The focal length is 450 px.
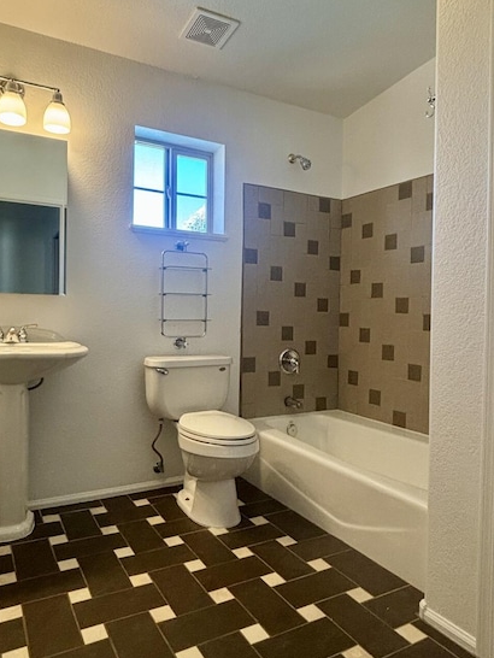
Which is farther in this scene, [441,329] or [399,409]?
[399,409]

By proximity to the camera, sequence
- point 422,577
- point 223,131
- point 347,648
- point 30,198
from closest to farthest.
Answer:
point 347,648, point 422,577, point 30,198, point 223,131

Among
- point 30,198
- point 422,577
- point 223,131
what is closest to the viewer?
point 422,577

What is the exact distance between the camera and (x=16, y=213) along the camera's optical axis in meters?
2.12

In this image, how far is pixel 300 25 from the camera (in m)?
2.16

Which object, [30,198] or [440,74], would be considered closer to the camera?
[440,74]

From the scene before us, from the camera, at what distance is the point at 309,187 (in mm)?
2968

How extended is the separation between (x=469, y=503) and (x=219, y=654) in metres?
0.87

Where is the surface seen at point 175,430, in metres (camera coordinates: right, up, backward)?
(-0.42, -0.58, -2.58)

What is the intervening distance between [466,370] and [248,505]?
1.41 m

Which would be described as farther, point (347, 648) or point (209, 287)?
point (209, 287)

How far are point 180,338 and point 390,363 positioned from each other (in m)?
1.28

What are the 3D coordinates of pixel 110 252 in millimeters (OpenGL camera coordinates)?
(-736, 413, -2354)

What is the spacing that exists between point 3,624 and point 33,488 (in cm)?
87

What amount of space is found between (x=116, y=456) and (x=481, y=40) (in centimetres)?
236

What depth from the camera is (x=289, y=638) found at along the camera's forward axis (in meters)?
1.41

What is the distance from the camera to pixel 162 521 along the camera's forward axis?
2.16m

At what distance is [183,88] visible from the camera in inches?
99.0

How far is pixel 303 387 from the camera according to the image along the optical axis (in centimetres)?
300

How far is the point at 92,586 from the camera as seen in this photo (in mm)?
1637

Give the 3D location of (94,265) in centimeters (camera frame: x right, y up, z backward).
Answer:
(-81, 34, -231)

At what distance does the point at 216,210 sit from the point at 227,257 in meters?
0.29

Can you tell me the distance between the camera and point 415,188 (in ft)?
8.59
